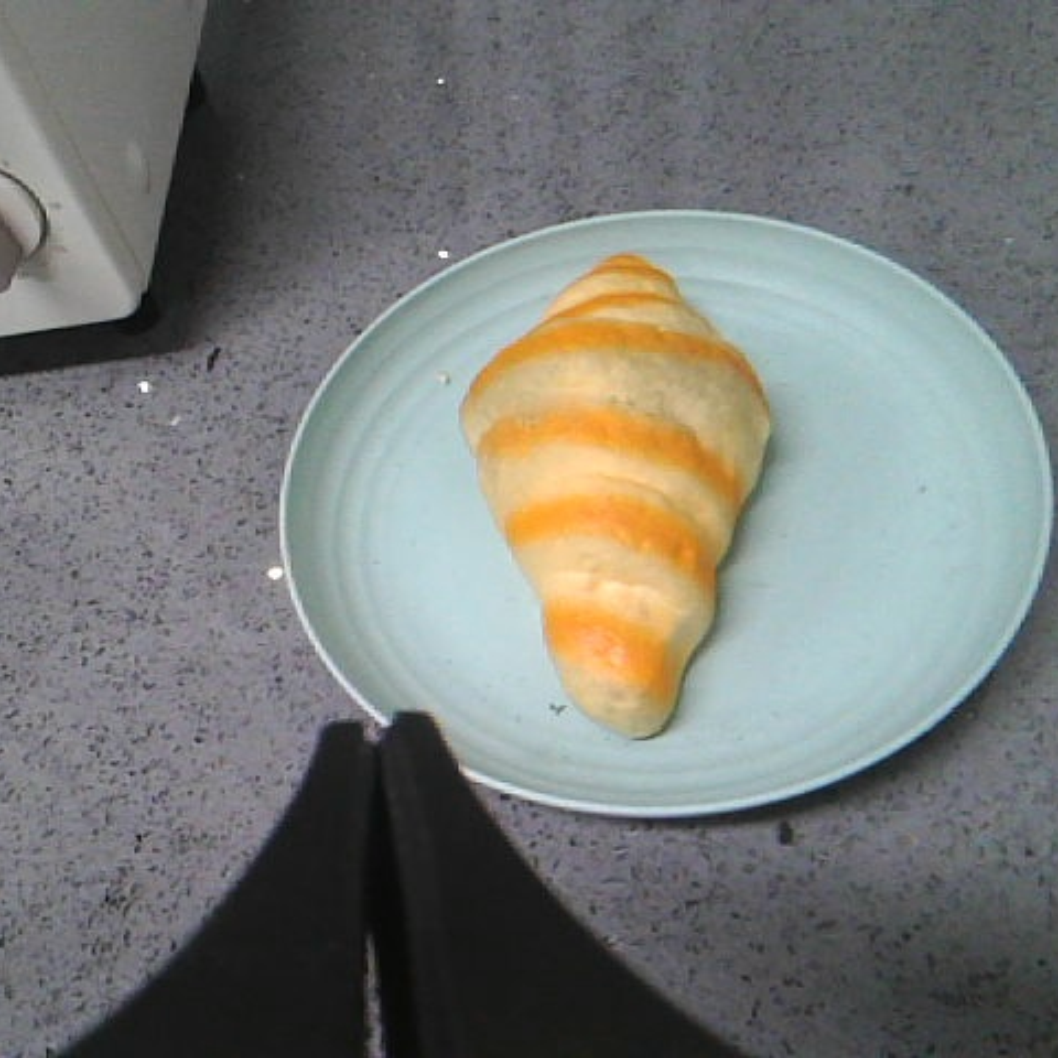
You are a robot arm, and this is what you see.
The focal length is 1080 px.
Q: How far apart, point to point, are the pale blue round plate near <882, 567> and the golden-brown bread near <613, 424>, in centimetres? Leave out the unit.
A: 8.1
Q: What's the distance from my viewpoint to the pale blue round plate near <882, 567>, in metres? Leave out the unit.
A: 0.287
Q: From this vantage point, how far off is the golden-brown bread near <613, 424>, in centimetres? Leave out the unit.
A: 28.0
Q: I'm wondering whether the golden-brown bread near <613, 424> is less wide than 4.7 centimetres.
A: no
